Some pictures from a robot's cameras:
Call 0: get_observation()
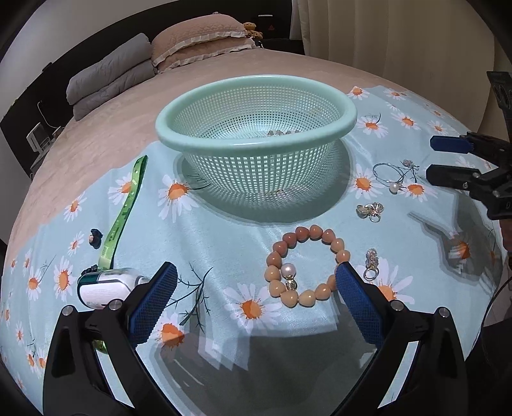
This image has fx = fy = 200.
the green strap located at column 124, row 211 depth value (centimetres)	19.3
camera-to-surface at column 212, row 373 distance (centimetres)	9.8
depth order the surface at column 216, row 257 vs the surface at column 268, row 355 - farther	surface at column 216, row 257
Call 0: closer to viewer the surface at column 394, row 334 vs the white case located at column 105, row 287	surface at column 394, row 334
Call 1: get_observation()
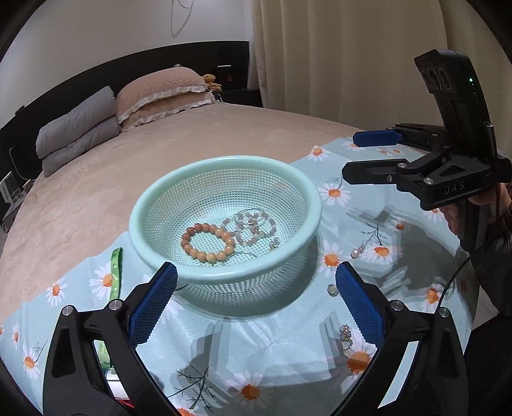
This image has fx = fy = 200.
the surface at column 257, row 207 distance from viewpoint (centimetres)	30.3
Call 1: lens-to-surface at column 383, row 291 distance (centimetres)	17.6
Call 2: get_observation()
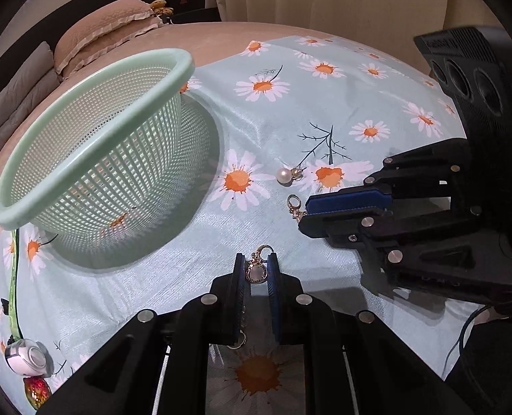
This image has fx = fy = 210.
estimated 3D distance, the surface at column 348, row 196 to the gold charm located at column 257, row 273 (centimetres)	7.0
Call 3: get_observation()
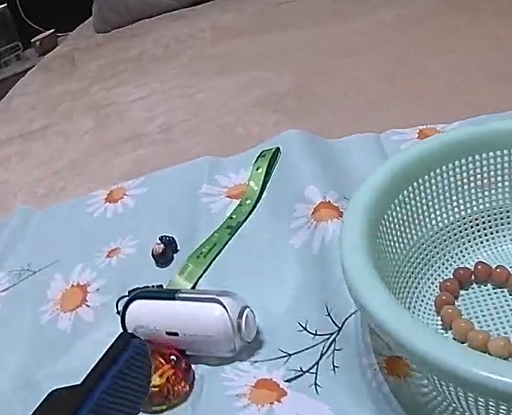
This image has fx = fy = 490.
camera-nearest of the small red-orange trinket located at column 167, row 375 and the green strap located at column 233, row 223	small red-orange trinket
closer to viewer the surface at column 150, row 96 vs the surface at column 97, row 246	surface at column 97, row 246
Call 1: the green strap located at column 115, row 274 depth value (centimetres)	19.4
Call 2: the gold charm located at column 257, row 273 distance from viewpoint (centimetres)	11.5
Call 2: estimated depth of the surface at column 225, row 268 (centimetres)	11.8
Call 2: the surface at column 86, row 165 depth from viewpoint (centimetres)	6.3
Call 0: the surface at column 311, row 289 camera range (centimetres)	13.4
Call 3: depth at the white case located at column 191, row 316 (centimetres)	27.3
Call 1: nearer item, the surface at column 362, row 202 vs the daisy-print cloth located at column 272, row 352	daisy-print cloth located at column 272, row 352
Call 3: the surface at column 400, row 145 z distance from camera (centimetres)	39.9
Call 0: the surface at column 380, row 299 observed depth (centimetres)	6.8
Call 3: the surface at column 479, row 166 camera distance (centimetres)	27.6
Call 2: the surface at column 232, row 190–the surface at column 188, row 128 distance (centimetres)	8.4
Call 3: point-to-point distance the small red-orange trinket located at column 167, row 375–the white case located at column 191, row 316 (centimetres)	3.7
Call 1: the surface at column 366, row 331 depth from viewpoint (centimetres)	6.5
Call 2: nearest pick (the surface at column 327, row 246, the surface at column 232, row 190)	surface at column 327, row 246
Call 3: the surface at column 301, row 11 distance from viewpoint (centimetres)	91.3
